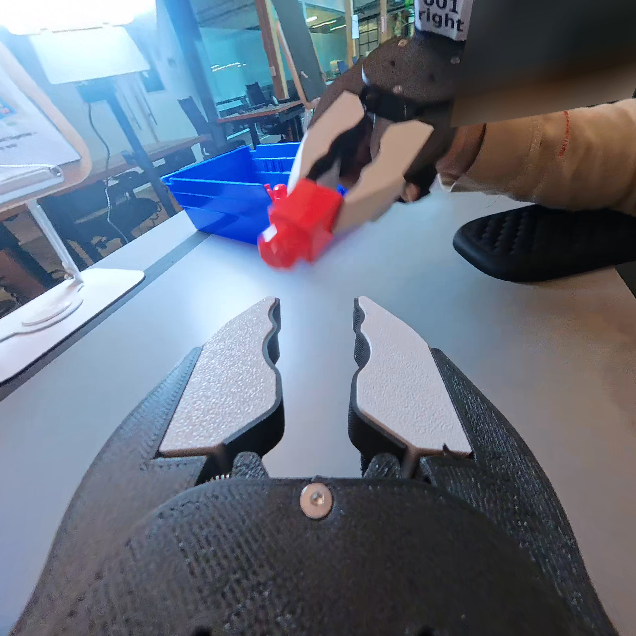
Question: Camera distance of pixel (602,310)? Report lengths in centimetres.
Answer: 22.9

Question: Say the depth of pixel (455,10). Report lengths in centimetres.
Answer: 16.0

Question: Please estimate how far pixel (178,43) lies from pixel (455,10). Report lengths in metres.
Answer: 6.812

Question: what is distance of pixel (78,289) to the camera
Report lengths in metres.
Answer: 0.419

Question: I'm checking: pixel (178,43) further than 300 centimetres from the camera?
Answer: Yes

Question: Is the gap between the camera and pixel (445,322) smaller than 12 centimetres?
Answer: No

